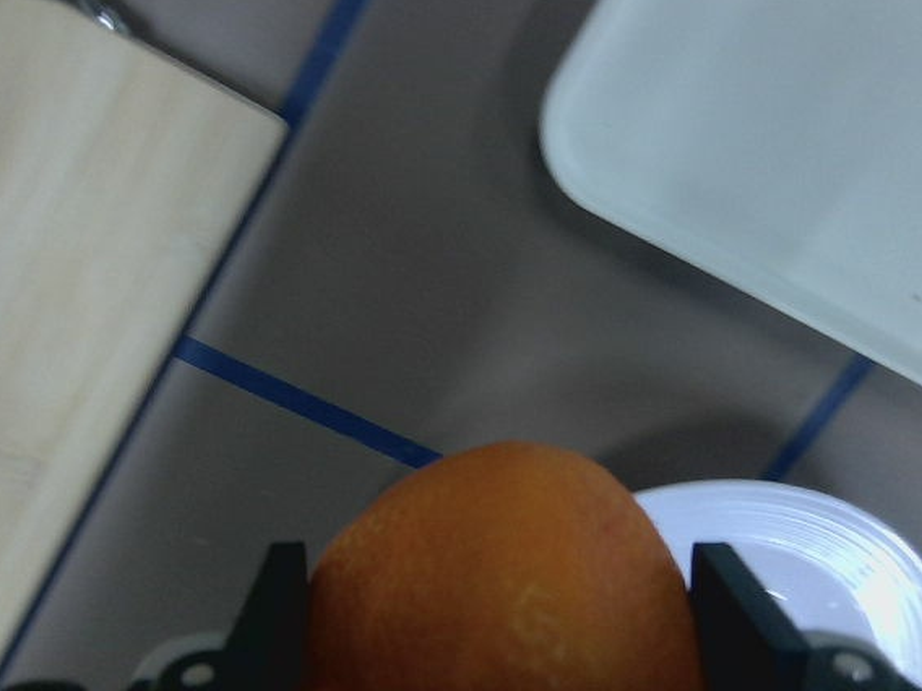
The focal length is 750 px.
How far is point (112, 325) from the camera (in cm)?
27.3
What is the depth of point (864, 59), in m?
0.26
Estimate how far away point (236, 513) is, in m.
0.30
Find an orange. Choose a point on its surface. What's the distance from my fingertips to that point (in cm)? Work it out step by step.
Where the fingertips would meet: pixel (492, 574), depth ~ 16.0 cm
Orange: pixel (507, 568), depth ~ 14.0 cm
Forward = object depth - fingertip depth = 14.0 - 16.0 = -2.0 cm
Right of the fingertips ~ 0.1 cm
Down from the fingertips ~ -0.8 cm
Straight-line distance = sqrt(forward**2 + right**2 + down**2) = sqrt((-2.0)**2 + 0.1**2 + (-0.8)**2) = 2.2 cm
